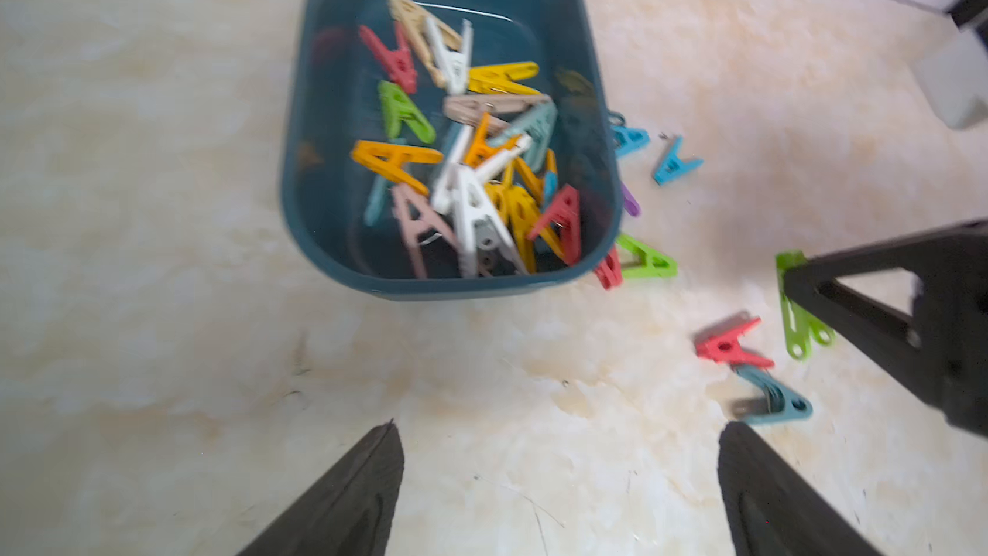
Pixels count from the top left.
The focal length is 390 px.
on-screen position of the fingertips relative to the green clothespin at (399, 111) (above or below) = Below.
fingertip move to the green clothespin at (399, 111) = 0.098 meters left, then 0.038 meters up, then 0.197 meters forward.
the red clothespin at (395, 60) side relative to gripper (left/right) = Left.
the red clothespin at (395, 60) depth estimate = 0.267 meters.
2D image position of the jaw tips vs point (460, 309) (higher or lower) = Lower.
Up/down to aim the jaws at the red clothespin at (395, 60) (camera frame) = Up.
